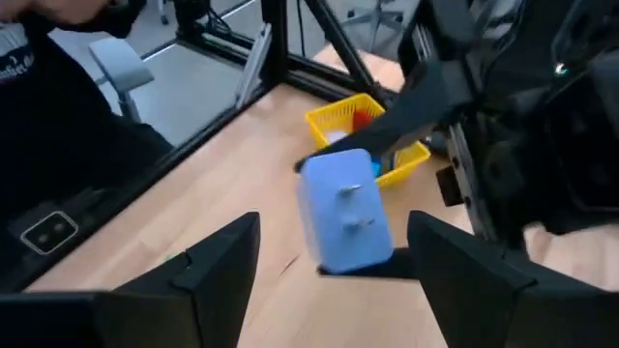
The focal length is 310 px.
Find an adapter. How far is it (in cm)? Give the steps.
Pixel: (345, 210)
Endpoints: (330, 154), (355, 269)
Apparent size = √((355 − 330)² + (269 − 154)²) = 118 px
Actual size ≈ 4.4 cm
Distance = focal length × actual size / apparent size = 310 × 4.4 / 118 = 11.6 cm
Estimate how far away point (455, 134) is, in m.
0.150
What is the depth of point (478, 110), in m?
0.141
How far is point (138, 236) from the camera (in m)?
0.393
